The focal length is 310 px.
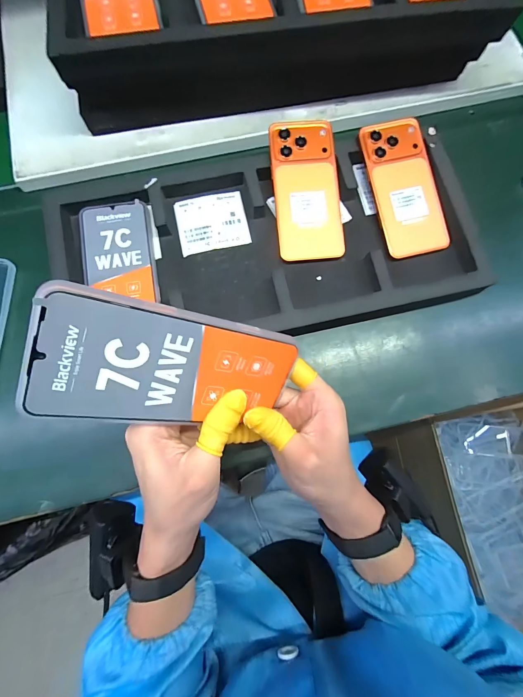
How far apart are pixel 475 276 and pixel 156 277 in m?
0.36

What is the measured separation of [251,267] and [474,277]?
0.835ft

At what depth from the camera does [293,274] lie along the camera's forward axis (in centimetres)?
37.1

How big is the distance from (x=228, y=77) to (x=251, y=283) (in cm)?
23.7

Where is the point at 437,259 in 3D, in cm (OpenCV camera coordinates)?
(20.9, -10.6, 37.2)

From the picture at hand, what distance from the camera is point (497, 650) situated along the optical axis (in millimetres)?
254

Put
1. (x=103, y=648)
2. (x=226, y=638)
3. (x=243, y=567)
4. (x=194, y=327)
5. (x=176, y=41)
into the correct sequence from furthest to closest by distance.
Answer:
(x=243, y=567), (x=226, y=638), (x=176, y=41), (x=103, y=648), (x=194, y=327)

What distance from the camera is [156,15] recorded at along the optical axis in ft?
1.09

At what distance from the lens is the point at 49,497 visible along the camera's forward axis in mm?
328

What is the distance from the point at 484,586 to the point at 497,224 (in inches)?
31.96

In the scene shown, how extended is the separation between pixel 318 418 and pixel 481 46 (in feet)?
1.59

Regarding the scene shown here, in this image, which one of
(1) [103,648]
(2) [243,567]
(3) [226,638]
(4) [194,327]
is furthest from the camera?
(2) [243,567]

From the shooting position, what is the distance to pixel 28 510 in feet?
1.06

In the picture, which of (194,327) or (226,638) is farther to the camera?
(226,638)

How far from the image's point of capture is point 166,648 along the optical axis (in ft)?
0.82

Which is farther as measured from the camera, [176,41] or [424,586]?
[176,41]

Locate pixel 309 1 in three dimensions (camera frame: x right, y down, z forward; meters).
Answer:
(0.052, -0.374, 0.338)

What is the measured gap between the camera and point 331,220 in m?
0.37

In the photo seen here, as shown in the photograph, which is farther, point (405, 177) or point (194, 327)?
point (405, 177)

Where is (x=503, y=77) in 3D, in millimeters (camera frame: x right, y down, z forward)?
(326, -365, 423)

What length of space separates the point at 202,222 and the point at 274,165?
0.355 feet

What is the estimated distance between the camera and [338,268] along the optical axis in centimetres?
37.2

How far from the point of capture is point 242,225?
38.3 cm
